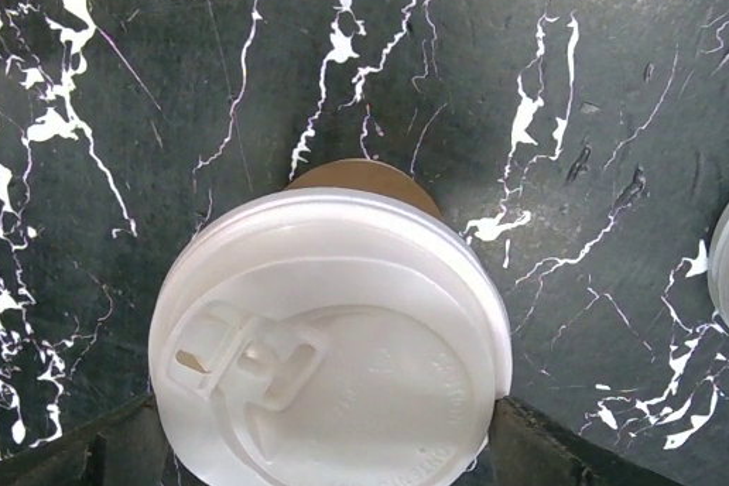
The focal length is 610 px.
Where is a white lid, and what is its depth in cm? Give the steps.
Location: (328, 336)
Edge pixels: (150, 356), (510, 356)
Apparent size = 510 - 150 = 360 px
Actual size ~ 8.2 cm
Distance = focal length * actual size / apparent size = 610 * 8.2 / 360 = 13.9 cm
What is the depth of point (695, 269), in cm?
22.6
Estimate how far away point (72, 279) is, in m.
0.25
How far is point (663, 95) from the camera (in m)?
0.20
